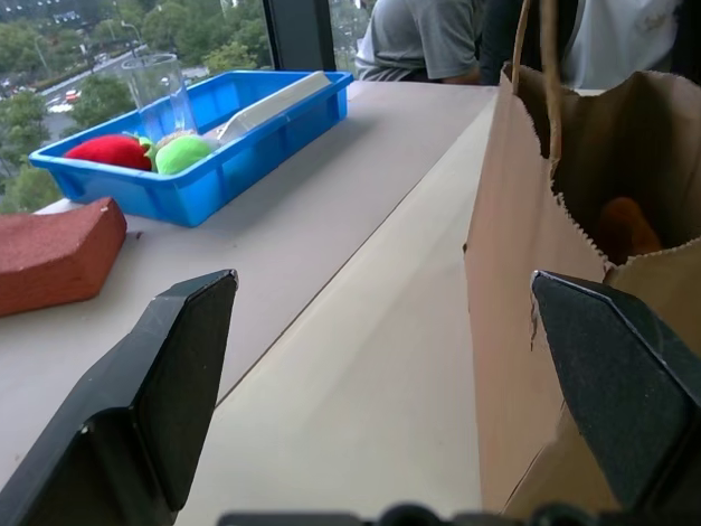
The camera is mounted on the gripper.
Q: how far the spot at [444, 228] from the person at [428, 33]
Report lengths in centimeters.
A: Close to 79.1 centimetres.
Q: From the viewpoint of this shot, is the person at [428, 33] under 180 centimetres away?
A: yep
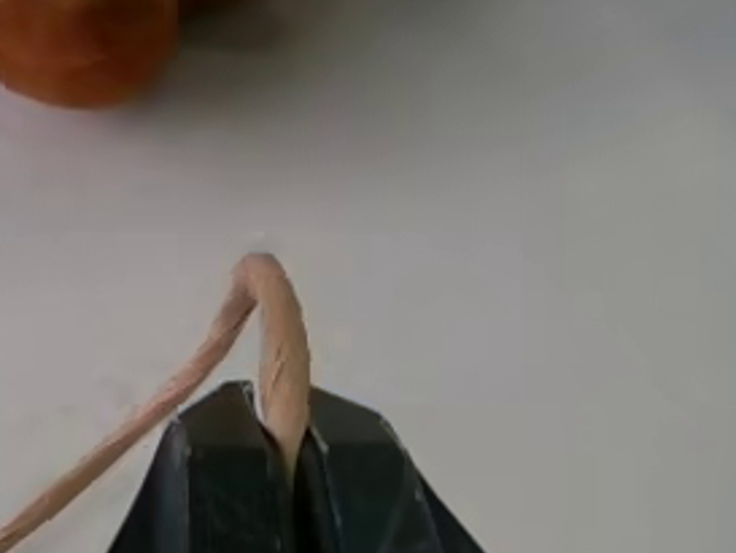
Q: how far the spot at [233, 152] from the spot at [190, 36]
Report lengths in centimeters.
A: Close to 4.1 centimetres.
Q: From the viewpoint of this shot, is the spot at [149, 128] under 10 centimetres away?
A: nope
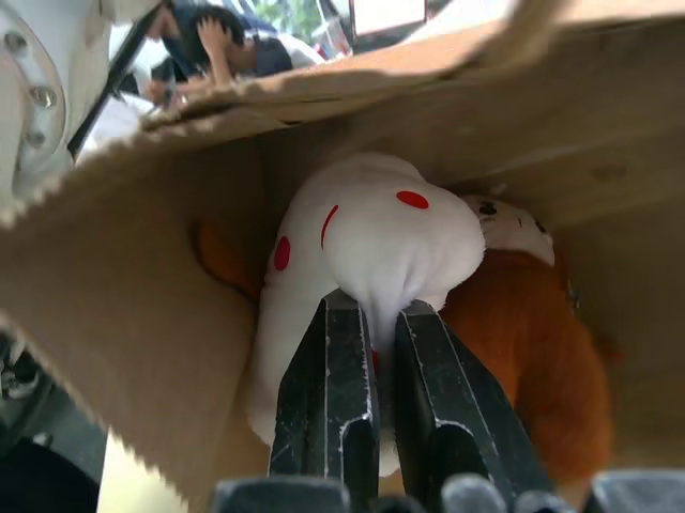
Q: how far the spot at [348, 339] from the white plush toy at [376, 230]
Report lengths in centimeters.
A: Close to 2.5 centimetres.
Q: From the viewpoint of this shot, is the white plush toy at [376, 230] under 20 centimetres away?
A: yep
